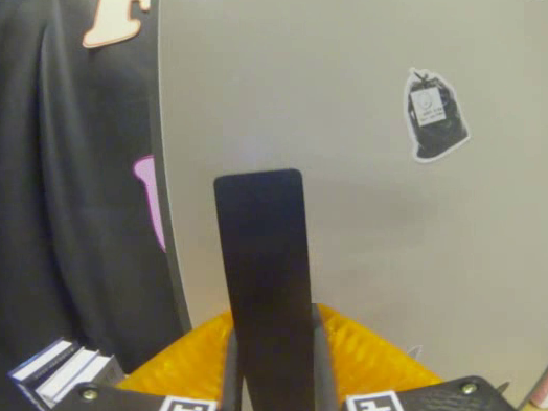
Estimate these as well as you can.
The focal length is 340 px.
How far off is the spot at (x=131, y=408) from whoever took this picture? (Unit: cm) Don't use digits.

seven centimetres

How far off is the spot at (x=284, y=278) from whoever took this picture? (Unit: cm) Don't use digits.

thirteen centimetres

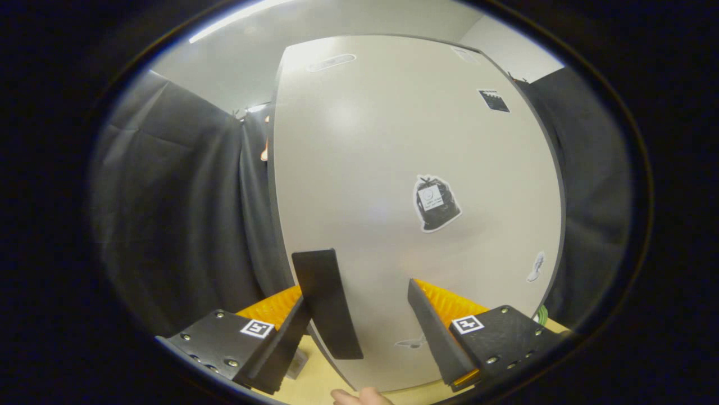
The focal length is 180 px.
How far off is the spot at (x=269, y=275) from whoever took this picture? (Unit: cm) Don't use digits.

sixty-two centimetres

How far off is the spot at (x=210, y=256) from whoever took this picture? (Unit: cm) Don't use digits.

forty-seven centimetres

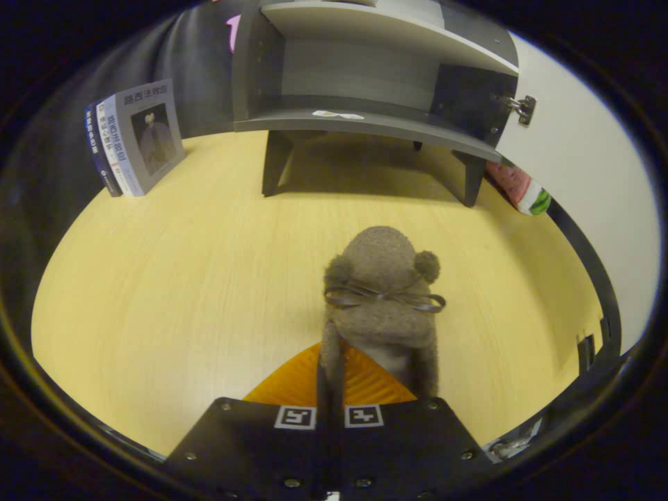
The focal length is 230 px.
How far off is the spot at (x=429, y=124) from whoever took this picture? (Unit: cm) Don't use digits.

thirty centimetres

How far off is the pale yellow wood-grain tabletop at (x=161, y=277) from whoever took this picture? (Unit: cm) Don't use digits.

twenty-one centimetres

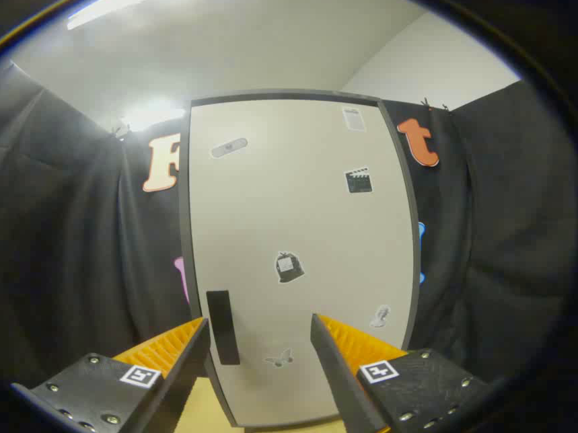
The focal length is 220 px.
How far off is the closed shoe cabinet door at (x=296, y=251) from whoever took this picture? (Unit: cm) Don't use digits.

thirty-one centimetres

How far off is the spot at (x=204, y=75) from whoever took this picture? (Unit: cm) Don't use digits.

one hundred forty-three centimetres

